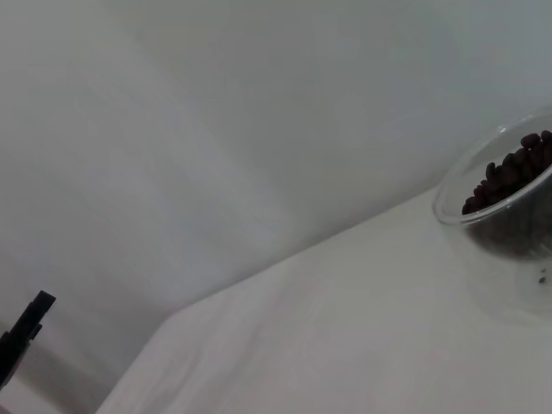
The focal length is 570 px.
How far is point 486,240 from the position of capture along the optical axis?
273 mm

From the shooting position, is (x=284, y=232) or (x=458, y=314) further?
(x=284, y=232)

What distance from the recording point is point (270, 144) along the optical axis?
0.594m

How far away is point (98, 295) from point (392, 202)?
551mm

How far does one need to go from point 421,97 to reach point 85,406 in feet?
3.413

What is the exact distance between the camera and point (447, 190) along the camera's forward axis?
12.49 inches

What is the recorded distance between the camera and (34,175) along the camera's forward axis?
0.781 meters

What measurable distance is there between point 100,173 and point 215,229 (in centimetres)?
16.3

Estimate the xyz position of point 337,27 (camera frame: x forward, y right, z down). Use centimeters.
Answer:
(48.8, 5.2, -15.2)

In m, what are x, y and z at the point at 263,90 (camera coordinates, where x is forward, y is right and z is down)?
(0.557, -0.012, -0.113)

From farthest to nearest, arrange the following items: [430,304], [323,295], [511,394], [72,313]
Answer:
[72,313]
[323,295]
[430,304]
[511,394]

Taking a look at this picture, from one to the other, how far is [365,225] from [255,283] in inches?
7.24

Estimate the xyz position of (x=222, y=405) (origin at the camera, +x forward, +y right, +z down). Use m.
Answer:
(0.500, -0.047, 0.174)

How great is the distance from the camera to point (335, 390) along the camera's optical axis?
1.246 ft

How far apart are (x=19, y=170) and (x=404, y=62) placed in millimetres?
556

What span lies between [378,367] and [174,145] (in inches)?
14.91

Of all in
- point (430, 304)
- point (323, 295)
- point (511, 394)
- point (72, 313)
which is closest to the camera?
point (511, 394)

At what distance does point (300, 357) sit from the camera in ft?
1.493

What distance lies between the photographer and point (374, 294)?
1.446 ft

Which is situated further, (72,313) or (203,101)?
(72,313)

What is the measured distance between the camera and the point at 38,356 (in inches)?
45.42

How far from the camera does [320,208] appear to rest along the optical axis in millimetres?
621

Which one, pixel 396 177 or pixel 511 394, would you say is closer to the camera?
pixel 511 394
